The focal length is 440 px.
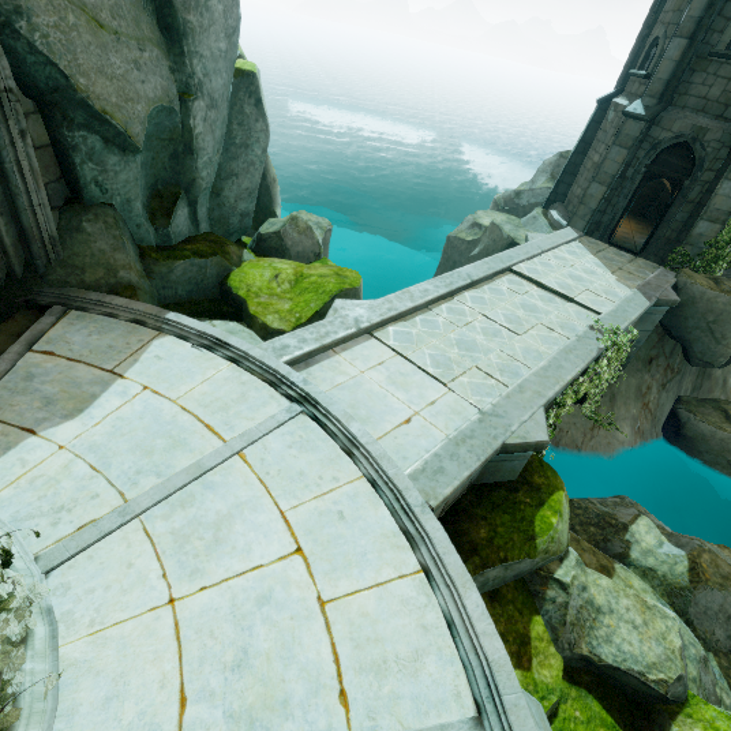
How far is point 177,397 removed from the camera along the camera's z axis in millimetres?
6583

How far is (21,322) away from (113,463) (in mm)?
3872

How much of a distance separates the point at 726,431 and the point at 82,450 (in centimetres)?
1823

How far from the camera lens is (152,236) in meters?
9.28

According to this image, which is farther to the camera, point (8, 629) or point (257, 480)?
point (257, 480)

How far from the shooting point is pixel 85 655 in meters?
3.83

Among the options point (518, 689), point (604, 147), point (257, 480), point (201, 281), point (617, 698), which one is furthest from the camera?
point (604, 147)

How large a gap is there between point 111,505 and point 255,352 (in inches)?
129

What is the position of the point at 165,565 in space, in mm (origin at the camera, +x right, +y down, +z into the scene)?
(-2178, 2178, 4597)

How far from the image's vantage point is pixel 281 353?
7.65 m

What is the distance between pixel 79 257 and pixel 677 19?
18.4 metres

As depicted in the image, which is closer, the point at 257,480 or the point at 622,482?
the point at 257,480

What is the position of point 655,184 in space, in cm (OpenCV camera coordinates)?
(1303, -809, 2037)

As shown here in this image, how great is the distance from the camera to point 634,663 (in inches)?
264

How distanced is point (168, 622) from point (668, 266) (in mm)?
17272

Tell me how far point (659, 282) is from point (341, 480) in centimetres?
1306

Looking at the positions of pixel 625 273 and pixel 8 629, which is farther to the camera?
pixel 625 273

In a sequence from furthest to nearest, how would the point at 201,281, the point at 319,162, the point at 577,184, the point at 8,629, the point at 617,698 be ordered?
the point at 319,162 → the point at 577,184 → the point at 201,281 → the point at 617,698 → the point at 8,629

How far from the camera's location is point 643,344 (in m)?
15.7

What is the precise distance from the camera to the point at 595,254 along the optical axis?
50.4 feet

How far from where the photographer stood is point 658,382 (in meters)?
15.8

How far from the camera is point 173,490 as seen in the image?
17.4 feet

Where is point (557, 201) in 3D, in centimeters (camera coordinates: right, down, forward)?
(830, -710, 1955)
